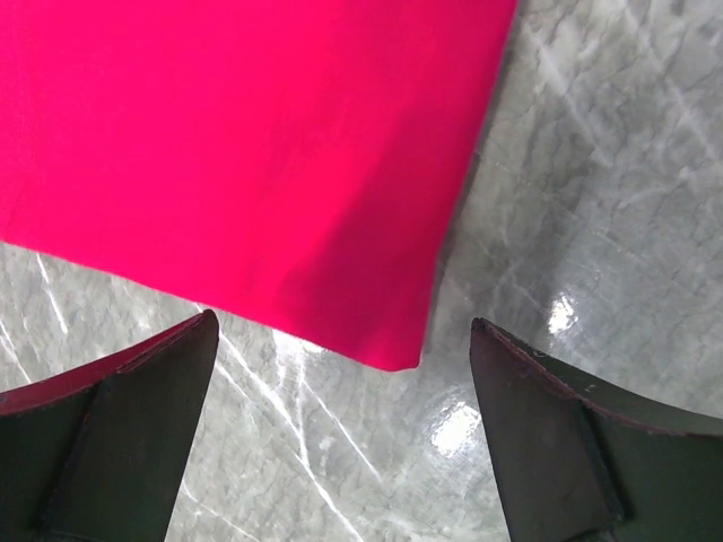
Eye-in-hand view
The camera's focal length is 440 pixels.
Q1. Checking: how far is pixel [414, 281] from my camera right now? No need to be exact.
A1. Pixel [414, 281] sits about 18 centimeters away.

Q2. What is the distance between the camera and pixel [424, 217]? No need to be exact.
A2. Estimated at 18 centimeters.

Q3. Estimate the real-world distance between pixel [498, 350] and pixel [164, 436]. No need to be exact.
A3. My estimate is 9 centimeters.

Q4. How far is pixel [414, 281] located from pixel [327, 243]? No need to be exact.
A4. Looks like 4 centimeters.

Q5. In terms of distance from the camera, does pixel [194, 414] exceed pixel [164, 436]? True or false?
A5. True.

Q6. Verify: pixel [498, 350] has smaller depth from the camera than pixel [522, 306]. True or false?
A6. True.

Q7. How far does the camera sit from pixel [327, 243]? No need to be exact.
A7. Looks like 19 centimeters.

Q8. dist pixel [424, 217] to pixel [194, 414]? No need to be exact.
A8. Just about 11 centimeters.

